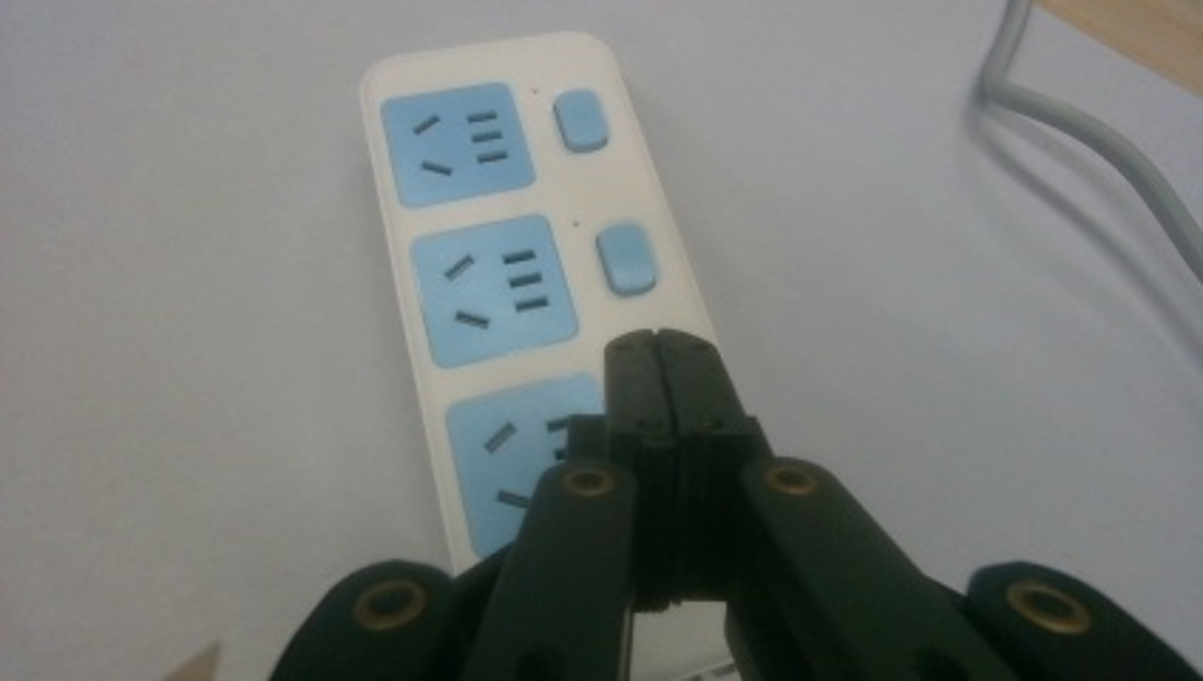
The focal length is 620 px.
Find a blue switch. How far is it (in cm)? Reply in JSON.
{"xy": [625, 248], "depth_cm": 15.0}
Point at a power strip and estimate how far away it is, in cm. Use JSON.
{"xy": [540, 265], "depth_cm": 14.8}
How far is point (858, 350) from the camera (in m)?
0.182
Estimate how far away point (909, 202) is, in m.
0.201
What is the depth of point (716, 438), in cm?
7.8
